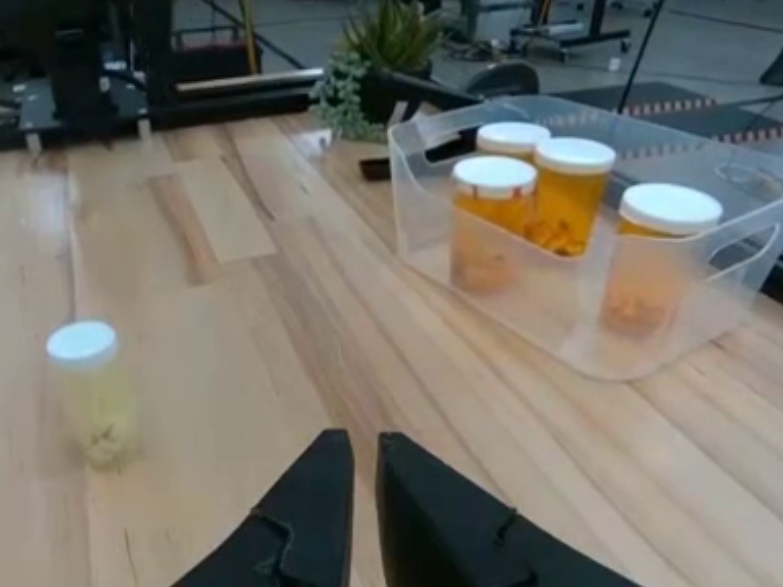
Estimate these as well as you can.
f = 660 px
Estimate depth: the small pale bottle near (x=88, y=361). I need it in m.
Around 0.262 m.
Not the length, the width: how wide is the small pale bottle near (x=88, y=361) (m)?
Around 0.030 m.
